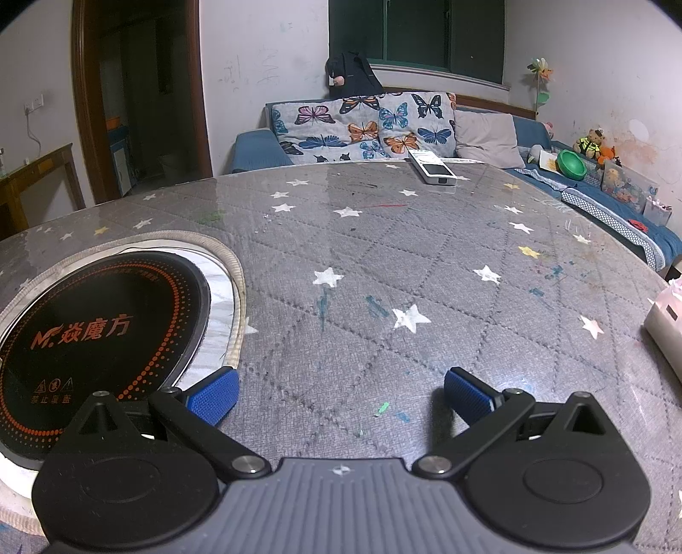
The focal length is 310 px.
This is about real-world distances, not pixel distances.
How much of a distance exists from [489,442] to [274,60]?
2042 mm

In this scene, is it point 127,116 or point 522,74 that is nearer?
point 522,74

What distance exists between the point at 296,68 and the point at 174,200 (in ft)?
5.55

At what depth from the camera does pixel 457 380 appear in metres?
0.12

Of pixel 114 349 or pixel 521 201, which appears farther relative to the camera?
pixel 521 201

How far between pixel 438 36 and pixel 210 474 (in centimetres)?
337.0

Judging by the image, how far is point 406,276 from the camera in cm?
22.6

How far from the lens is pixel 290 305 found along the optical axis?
20.2 centimetres

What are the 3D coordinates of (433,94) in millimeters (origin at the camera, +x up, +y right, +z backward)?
(1255, 590, -1655)

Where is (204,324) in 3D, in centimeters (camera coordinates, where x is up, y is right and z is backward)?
(-2.0, -8.9, -19.4)

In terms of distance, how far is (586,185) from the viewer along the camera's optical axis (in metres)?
1.64

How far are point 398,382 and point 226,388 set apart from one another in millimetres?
84

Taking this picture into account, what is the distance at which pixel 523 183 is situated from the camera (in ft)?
1.46

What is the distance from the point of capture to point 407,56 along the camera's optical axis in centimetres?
220.9

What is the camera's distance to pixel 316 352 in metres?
0.17

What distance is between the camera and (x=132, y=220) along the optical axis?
33.4 cm

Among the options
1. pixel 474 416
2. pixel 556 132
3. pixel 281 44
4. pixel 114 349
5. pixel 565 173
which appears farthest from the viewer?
pixel 556 132

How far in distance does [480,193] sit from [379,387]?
0.34m

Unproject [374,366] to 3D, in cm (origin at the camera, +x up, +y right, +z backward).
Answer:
(-3.8, 1.8, -16.2)

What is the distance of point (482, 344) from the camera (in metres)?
0.17

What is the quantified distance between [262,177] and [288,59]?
1.63 m

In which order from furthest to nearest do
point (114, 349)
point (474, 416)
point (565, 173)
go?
point (565, 173), point (114, 349), point (474, 416)
